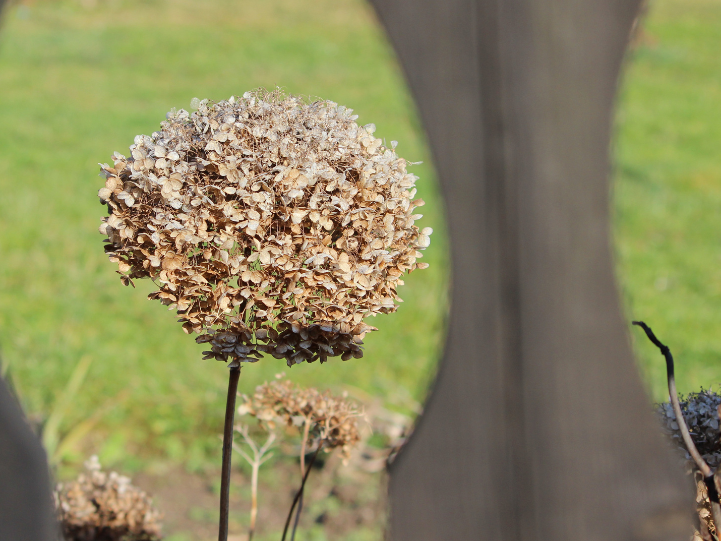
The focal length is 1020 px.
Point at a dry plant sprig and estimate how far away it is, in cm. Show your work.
Pixel: (265, 225)
Edges: (102, 189), (424, 263)
Span in the image = √((424 − 102)² + (263 − 189)²) = 330 px
True span ≈ 18.0 cm
Distance = focal length × true span / span in the image = 1020 × 18.0 / 330 = 55.6 cm
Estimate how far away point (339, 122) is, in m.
0.572
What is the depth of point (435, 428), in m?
0.447
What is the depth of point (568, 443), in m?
0.438
